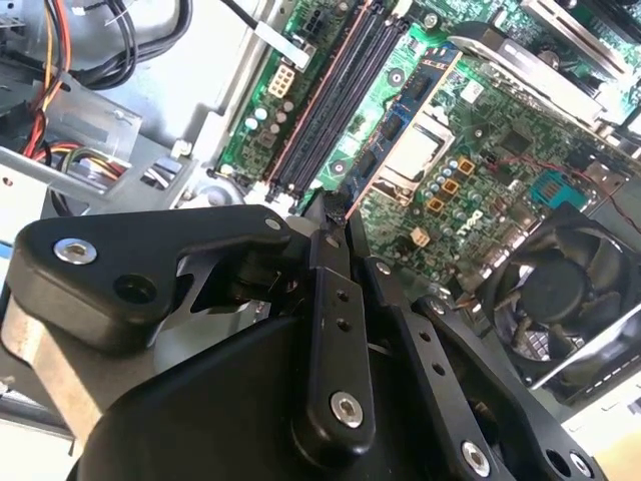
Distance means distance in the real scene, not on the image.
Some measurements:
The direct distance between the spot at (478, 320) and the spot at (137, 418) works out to 319 millimetres.
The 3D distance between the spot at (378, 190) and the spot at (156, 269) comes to 253 millimetres.
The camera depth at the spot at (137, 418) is 53 millimetres.
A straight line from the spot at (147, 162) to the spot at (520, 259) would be 271 millimetres long.
